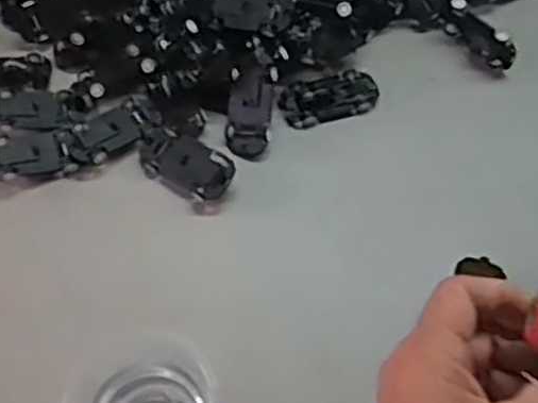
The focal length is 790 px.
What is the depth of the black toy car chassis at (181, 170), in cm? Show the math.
Endpoints: (142, 141), (229, 186)
Real size ≈ 6.3 cm
Size in pixels = sqrt((229 - 142)^2 + (186 - 141)^2) = 98 px
Distance from the camera = focal length * real size / size in pixels = 790 * 6.3 / 98 = 50.8 cm
